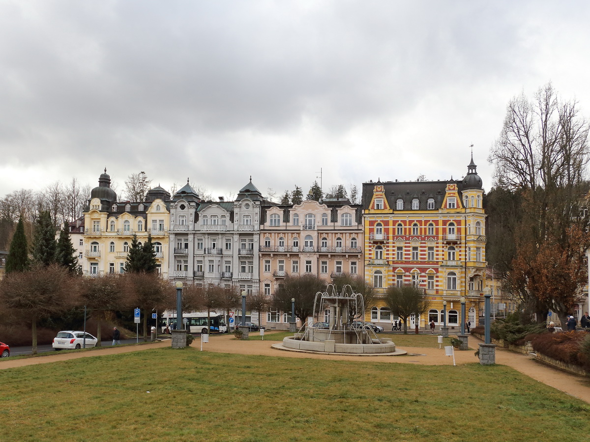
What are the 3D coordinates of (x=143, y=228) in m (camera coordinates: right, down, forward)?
(-19.82, 1.00, 69.88)

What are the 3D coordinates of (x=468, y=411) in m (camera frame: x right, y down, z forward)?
(4.66, 5.13, 14.30)

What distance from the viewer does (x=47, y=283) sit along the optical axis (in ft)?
95.2

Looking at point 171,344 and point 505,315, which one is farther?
point 505,315

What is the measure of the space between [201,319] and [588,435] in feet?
157

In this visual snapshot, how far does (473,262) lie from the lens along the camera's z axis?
2356 inches

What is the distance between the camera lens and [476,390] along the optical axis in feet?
57.5

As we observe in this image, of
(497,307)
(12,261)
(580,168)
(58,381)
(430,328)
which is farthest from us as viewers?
(497,307)

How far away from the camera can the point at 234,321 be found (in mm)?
63656

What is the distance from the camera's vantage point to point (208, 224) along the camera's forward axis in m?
67.8

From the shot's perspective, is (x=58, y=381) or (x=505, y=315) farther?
(x=505, y=315)

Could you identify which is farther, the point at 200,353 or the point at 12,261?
the point at 12,261

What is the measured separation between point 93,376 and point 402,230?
4756cm

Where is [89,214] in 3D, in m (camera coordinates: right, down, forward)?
(-27.30, -0.82, 70.88)

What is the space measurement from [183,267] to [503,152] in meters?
42.3

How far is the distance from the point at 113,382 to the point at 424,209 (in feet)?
162

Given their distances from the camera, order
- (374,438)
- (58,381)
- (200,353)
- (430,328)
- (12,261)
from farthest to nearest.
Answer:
(430,328) > (12,261) > (200,353) > (58,381) > (374,438)

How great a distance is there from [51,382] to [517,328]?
28233 mm

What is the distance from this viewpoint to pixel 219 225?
67188 millimetres

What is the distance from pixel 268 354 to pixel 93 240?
51.6m

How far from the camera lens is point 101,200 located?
234ft

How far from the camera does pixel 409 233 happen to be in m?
61.8

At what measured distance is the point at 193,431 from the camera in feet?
38.9
